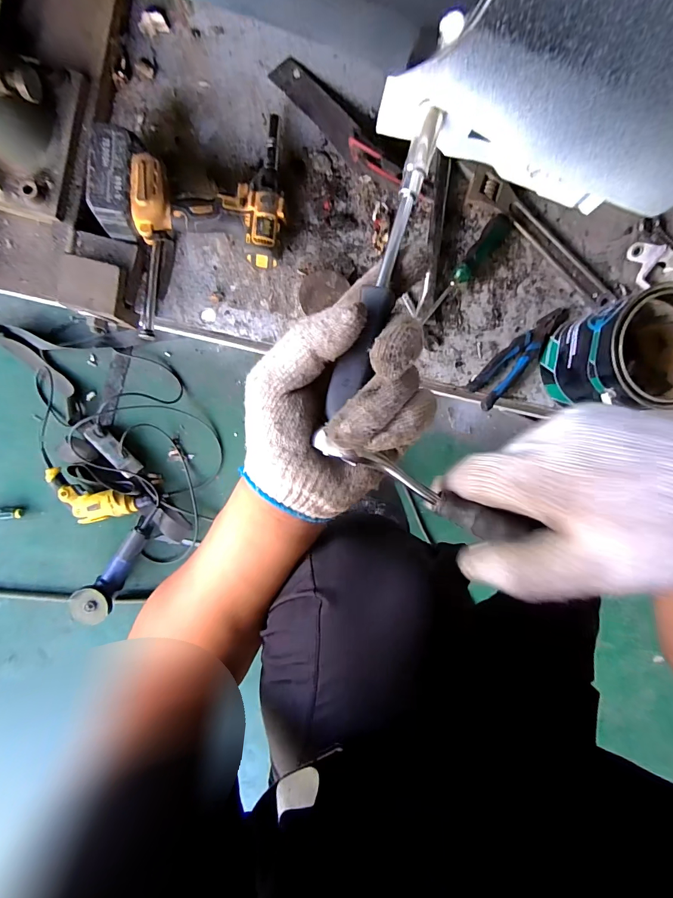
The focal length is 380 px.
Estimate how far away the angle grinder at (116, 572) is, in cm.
105.9
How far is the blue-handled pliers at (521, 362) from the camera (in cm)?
60.8
